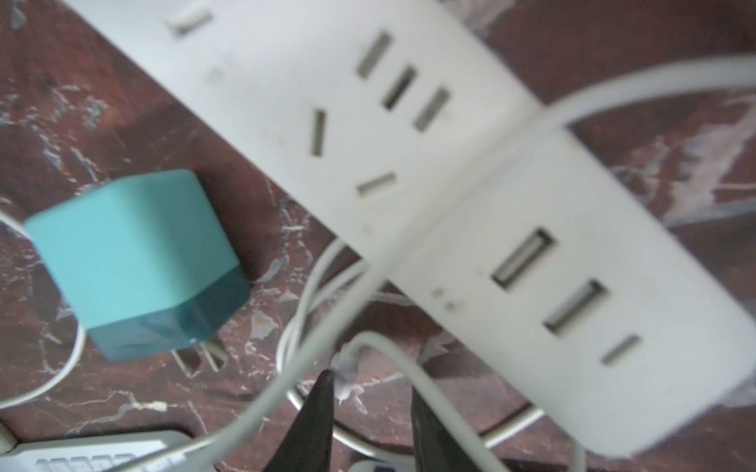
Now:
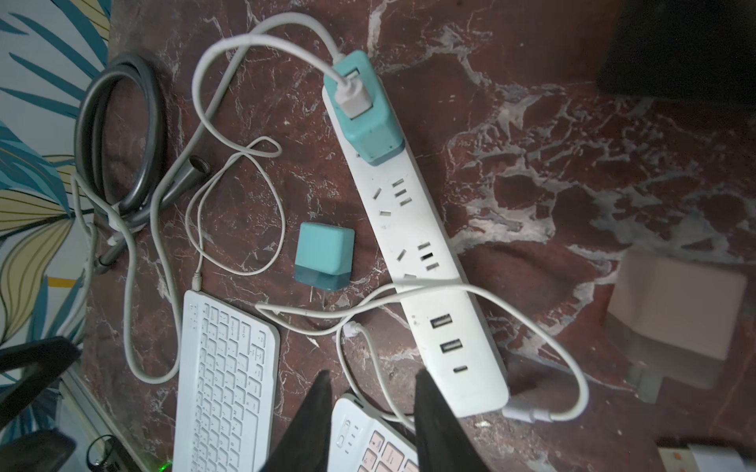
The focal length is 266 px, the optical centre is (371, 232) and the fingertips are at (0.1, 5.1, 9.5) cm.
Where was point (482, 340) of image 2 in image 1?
[658, 240]
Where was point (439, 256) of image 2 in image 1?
[442, 70]
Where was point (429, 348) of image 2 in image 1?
[516, 345]
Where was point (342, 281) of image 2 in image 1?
[232, 292]
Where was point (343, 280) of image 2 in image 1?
[234, 287]
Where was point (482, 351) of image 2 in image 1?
[668, 275]
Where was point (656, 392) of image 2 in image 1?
out of view
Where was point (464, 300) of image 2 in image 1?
[570, 152]
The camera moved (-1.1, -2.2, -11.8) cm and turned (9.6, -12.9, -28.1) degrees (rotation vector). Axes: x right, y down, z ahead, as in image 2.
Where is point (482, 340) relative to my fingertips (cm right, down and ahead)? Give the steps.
In image 1: (658, 240)
Lens distortion: small
Without the rotation = (658, 240) rotated by (-9.6, 12.9, 28.1) degrees = (792, 512)
Parallax in x = 792 - 482 = 310 px
Pixels from centre = 792 - 371 = 421 px
Depth = (focal length × move right - pixels from centre × move ahead) / parallax = (266 × (-1.1) - 421 × (-11.8)) / 310 = (-292.6 - (-4967.8)) / 310 = 4675.2 / 310 = 15.1 cm
Right of the camera ≈ 6.4 cm
Down from the camera ≈ 5.8 cm
From the fingertips = (right, down, depth) - fingertips = (6.4, 5.8, 15.1) - (0.1, 5.1, 9.5) = (6.3, 0.7, 5.6) cm
Is that point where the fingertips would close? no
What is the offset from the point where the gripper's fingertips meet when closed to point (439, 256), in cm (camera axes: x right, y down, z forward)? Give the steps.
In image 1: (442, 70)
Lens distortion: small
Without the rotation = (442, 70) rotated by (-9.6, 12.9, 28.1) degrees = (564, 177)
Parallax in x = 564 - 439 = 125 px
Pixels from centre = 564 - 371 = 193 px
Depth = (focal length × move right - pixels from centre × move ahead) / parallax = (266 × (-1.1) - 193 × (-11.8)) / 125 = (-292.6 - (-2277.4)) / 125 = 1984.8 / 125 = 15.9 cm
Right of the camera = (x - centre x) × depth / focal length = (439 - 371) × 15.9 / 266 = 4.1 cm
Down from the camera = (y - centre y) × depth / focal length = (256 - 232) × 15.9 / 266 = 1.4 cm
From the fingertips = (right, down, depth) - fingertips = (4.1, 1.4, 15.9) - (0.1, 5.1, 9.5) = (4.0, -3.7, 6.4) cm
Is that point where the fingertips would close? no
